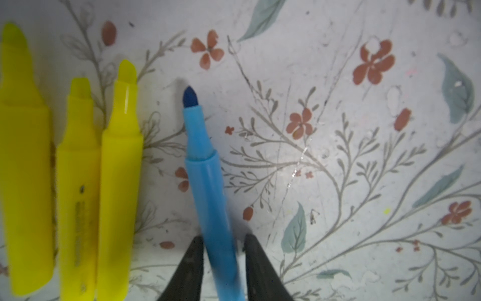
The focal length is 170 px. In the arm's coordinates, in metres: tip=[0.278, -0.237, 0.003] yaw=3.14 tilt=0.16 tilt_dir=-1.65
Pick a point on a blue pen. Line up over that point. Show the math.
Blue pen: pixel (203, 161)
Where the gripper would land: (229, 244)
Error right in the image ≈ -0.011 m
Error up in the image ≈ 0.051 m
Image right, in the arm's axes = (cos(yaw), sin(yaw)) = (cos(3.14), sin(3.14)) = (-1.000, 0.002)
Image up, in the arm's axes = (-sin(yaw), cos(yaw)) = (-0.002, -1.000)
Move = error right × image right + error up × image up = -0.011 × (-1.000, 0.002) + 0.051 × (-0.002, -1.000) = (0.011, -0.051) m
Target = tip + move = (0.278, -0.237) + (0.011, -0.051) = (0.289, -0.288) m
Length of the move = √(0.011² + (-0.051)²) = 0.052 m
Lined up before the move (within 0.02 m)? 0.052 ≥ 0.02, so no
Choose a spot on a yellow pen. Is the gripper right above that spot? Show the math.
Yellow pen: pixel (122, 139)
Where the gripper would land: (229, 244)
Error right in the image ≈ -0.045 m
Error up in the image ≈ 0.059 m
Image right, in the arm's axes = (cos(yaw), sin(yaw)) = (cos(3.14), sin(3.14)) = (-1.000, 0.002)
Image up, in the arm's axes = (-sin(yaw), cos(yaw)) = (-0.002, -1.000)
Move = error right × image right + error up × image up = -0.045 × (-1.000, 0.002) + 0.059 × (-0.002, -1.000) = (0.045, -0.059) m
Target = tip + move = (0.278, -0.237) + (0.045, -0.059) = (0.323, -0.296) m
Length of the move = √(0.045² + (-0.059)²) = 0.074 m
Lined up (within 0.02 m)? 0.074 ≥ 0.02, so no
